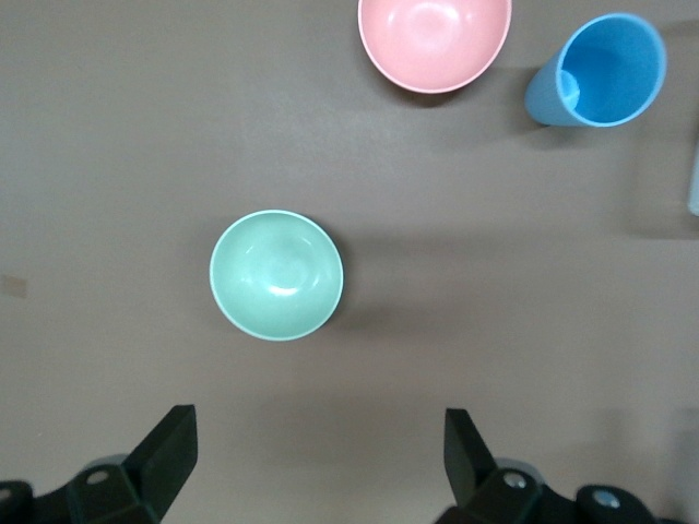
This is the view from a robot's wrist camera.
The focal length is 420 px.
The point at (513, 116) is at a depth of 436 mm.
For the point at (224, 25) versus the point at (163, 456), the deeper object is the point at (224, 25).
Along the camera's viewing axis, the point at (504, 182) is 450 mm out.
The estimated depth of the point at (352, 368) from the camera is 499 mm.
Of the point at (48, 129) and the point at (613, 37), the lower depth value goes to the point at (613, 37).
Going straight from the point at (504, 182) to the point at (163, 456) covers 419 mm.
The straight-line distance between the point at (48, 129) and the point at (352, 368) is 424 mm.
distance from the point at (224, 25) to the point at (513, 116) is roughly 310 mm
